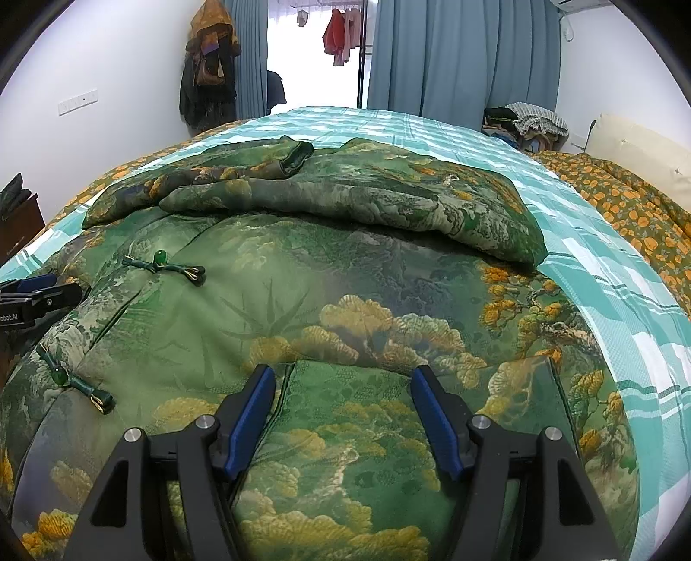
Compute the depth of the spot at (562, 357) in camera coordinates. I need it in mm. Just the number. 94
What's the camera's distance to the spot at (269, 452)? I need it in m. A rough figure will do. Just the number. 0.07
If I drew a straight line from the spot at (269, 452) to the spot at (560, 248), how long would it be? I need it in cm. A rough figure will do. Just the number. 36
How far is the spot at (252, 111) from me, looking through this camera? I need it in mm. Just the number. 1964
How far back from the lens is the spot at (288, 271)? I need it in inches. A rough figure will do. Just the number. 5
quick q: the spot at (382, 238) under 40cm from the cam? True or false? true
